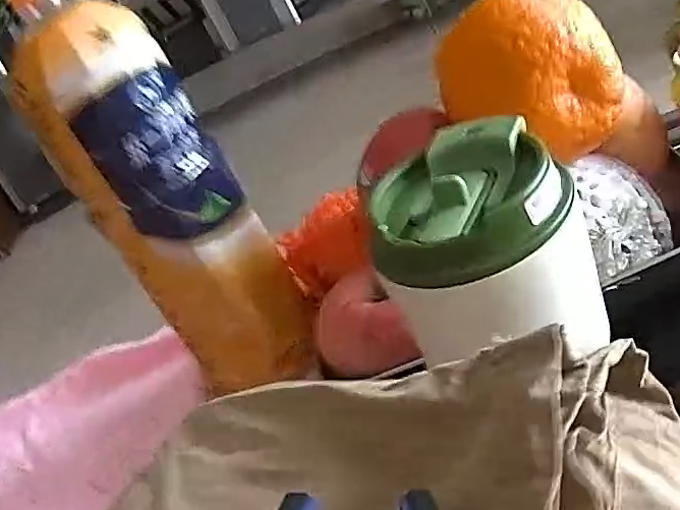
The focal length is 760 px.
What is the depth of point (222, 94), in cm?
218.6
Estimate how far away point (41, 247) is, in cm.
210.3
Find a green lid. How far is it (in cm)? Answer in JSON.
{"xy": [484, 197], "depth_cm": 27.1}
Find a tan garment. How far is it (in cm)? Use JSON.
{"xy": [523, 442], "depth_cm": 17.0}
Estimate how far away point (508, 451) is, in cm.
17.2
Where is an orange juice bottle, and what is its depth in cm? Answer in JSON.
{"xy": [99, 93], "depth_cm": 35.3}
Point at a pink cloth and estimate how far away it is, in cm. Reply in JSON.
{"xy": [14, 488], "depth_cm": 47.7}
